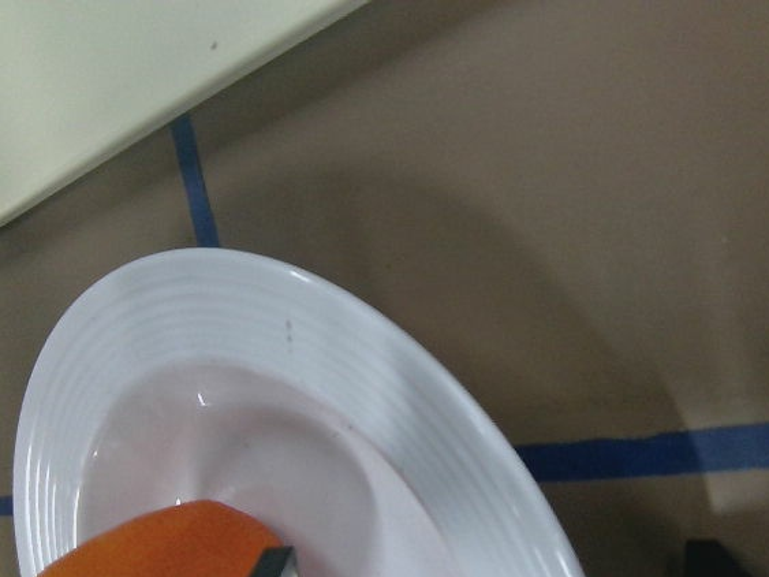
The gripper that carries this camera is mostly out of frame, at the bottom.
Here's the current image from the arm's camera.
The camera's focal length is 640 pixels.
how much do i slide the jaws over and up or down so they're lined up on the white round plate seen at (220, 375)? 0.074 m left, then 0.042 m up.
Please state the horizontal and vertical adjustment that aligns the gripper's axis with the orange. 0.083 m left, then 0.007 m down.
